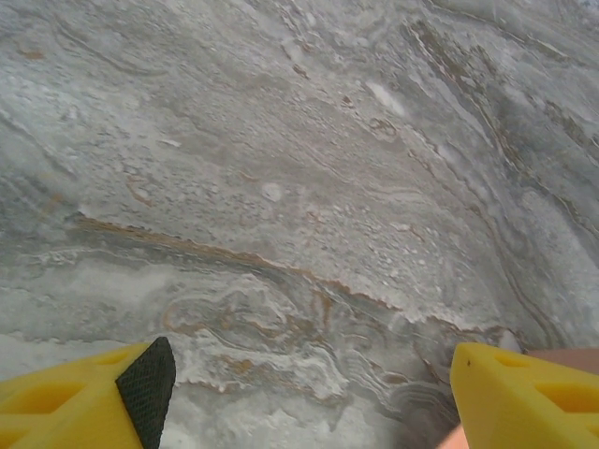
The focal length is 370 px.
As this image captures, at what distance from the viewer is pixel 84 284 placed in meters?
0.142

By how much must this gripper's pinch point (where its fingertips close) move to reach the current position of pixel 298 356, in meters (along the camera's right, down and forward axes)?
(-0.004, 0.026, 0.078)

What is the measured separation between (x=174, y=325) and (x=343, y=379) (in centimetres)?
8.4

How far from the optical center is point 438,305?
0.216 metres

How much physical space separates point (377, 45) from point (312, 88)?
0.076 metres

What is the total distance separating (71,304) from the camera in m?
0.138

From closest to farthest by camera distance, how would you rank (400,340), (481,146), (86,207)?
1. (86,207)
2. (400,340)
3. (481,146)

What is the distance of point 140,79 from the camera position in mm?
176

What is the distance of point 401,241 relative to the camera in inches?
8.57

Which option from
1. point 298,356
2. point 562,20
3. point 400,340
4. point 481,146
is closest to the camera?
point 298,356

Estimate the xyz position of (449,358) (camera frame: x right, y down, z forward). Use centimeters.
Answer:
(8.3, 7.6, 20.8)

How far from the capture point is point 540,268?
26.8 cm

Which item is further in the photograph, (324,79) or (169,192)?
(324,79)

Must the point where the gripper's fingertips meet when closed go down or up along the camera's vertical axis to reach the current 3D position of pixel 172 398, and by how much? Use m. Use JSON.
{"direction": "down", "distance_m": 0.033}

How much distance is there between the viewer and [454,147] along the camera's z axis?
26.4cm

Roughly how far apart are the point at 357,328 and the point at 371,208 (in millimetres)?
69

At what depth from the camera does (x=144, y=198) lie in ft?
0.529

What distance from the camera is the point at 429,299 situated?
0.703ft

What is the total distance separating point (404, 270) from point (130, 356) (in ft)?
0.537

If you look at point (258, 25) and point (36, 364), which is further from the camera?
point (258, 25)

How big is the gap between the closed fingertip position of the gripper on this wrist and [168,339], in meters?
0.081

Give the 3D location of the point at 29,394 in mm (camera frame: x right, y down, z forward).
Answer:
(-50, 31, 67)

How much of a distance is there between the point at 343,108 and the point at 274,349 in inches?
5.79

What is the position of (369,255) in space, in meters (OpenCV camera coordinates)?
(0.036, 0.017, 0.205)

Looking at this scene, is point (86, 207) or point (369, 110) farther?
point (369, 110)

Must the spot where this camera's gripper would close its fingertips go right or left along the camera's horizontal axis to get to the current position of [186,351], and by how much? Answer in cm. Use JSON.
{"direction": "left", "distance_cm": 5.0}

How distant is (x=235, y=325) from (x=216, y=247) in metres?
0.036
